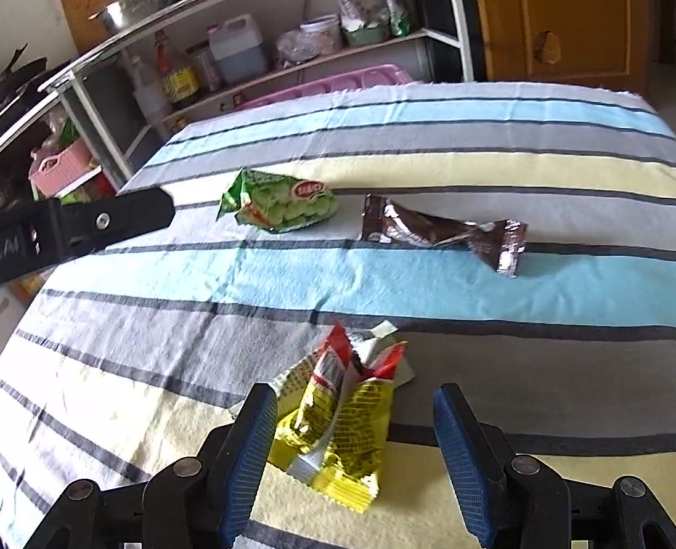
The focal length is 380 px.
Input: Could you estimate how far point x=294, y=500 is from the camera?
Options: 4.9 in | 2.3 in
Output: 4.9 in
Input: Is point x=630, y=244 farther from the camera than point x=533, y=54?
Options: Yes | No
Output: No
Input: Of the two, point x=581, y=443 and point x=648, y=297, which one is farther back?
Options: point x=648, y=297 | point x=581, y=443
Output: point x=648, y=297
